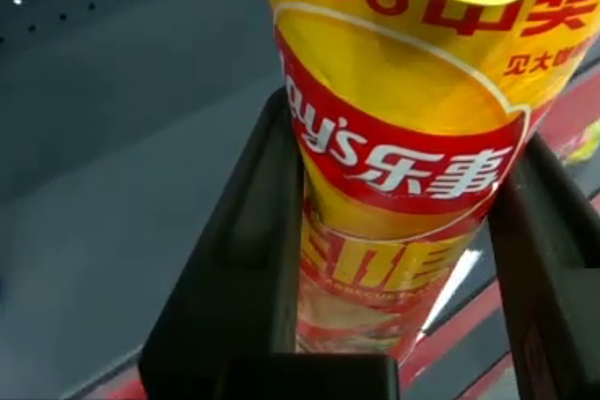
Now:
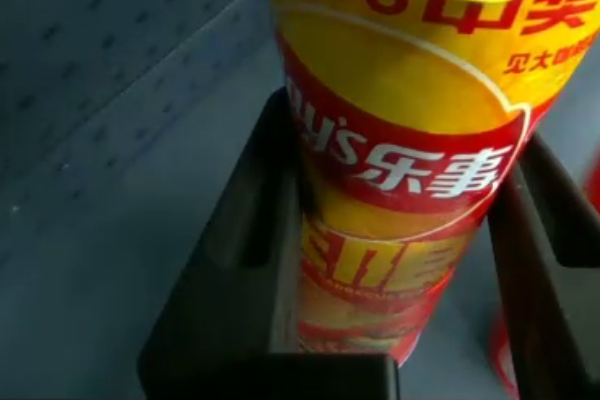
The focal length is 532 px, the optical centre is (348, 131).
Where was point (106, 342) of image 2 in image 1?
[220, 22]
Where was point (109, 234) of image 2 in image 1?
out of view
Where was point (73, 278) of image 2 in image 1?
out of view
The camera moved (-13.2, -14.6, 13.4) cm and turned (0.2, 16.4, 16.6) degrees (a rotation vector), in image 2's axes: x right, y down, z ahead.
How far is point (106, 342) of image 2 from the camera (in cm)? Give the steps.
In image 1: (220, 22)
Lens distortion: small
With the camera's turn undone = (220, 22) rotated by (-0.2, -16.4, -16.6) degrees = (13, 80)
Disparity in y = 80 − 342 = -262 px
Pixels from centre = 80 − 131 = -51 px
Depth = (focal length × move down − pixels from centre × move ahead) / disparity = (532 × (-14.6) − (-51) × 13.4) / (-262) = (-7767.2 − (-683.4)) / (-262) = -7083.8 / (-262) = 27.0 cm
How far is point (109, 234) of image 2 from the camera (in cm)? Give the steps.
In image 1: out of view, so can't triangulate
Estimated depth ≈ 30.9 cm
